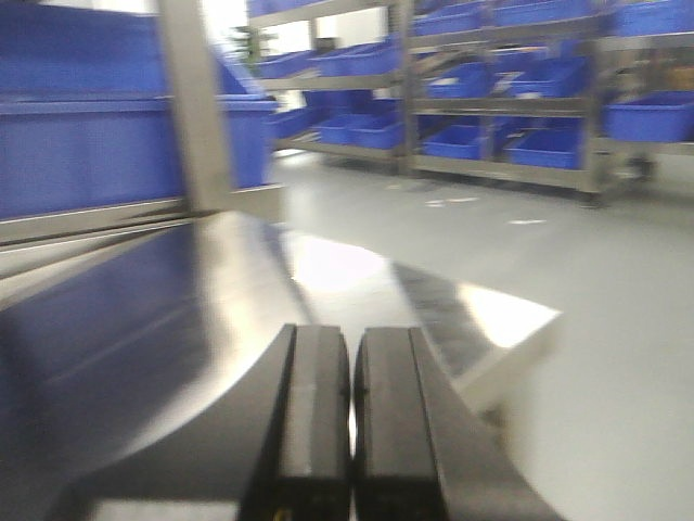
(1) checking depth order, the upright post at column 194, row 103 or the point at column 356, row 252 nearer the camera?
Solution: point at column 356, row 252
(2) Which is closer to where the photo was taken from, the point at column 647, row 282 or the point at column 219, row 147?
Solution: point at column 219, row 147
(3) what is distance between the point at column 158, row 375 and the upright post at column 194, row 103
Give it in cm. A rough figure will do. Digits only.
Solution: 52
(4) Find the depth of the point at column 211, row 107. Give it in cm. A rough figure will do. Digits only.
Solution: 84
